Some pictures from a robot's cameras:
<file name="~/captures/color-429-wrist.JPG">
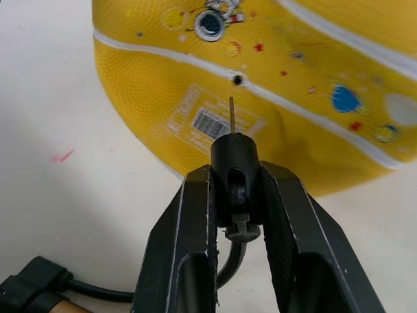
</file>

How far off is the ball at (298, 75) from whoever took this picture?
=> 12.2 centimeters
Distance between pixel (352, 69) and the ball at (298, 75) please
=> 2.5 centimeters
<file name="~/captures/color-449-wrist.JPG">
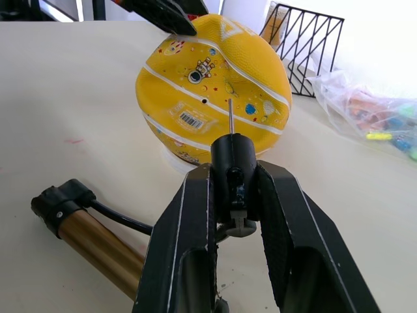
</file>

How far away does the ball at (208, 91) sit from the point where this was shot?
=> 29.1 centimeters
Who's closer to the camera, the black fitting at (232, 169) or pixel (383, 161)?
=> The black fitting at (232, 169)
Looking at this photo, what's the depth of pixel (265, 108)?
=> 25.7 centimeters
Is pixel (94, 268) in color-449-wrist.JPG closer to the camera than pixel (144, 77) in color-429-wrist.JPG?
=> No
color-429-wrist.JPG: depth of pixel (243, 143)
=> 9.8 centimeters
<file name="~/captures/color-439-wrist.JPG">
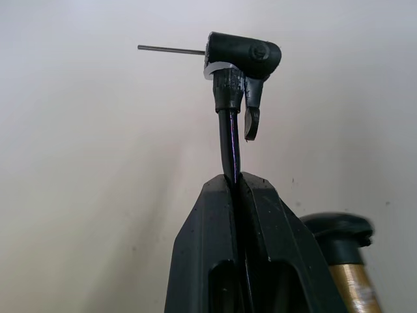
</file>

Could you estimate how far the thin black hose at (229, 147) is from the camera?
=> 9.8 centimeters
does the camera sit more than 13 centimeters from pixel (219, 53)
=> No
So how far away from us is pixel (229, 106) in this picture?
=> 10.0 centimeters
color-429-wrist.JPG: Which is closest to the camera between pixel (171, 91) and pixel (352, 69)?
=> Pixel (352, 69)
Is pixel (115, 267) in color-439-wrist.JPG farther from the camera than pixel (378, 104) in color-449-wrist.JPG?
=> No
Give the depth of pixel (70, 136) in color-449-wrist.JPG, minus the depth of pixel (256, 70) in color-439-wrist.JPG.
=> 21.1 centimeters
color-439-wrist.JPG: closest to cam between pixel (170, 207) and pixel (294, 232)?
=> Pixel (294, 232)
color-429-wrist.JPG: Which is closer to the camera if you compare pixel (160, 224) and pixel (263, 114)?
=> Pixel (160, 224)
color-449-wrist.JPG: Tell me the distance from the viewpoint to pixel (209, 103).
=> 28.9 centimeters
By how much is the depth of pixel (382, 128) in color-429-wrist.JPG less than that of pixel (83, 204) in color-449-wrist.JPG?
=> 12.0 centimeters
